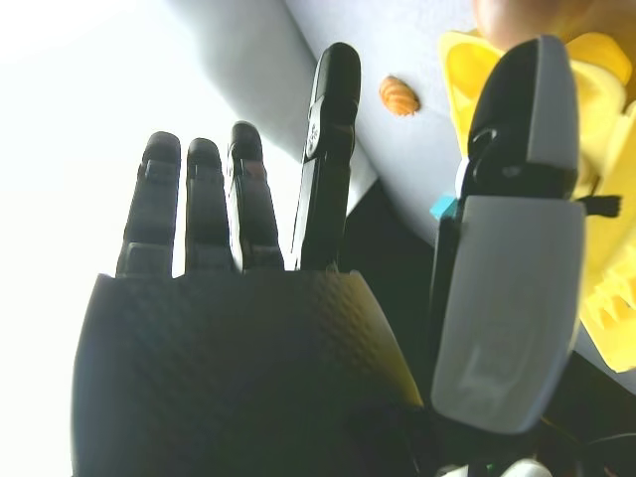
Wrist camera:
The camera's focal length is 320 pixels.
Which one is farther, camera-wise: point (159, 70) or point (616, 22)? point (159, 70)
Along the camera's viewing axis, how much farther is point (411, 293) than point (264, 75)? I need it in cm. around 40.1 cm
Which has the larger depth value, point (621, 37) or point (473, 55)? point (473, 55)
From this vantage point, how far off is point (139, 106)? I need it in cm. around 32.9 cm
